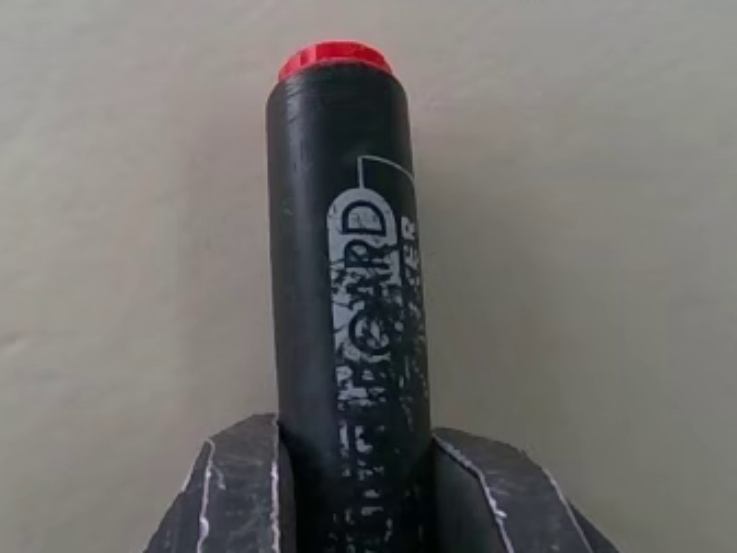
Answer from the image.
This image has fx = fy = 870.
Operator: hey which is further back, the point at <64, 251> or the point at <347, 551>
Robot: the point at <64, 251>
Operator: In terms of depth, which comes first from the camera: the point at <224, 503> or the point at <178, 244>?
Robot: the point at <224, 503>
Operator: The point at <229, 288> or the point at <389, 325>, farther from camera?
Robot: the point at <229, 288>
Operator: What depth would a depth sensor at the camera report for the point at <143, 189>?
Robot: 4.8 in
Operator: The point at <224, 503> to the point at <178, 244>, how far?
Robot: 2.0 in
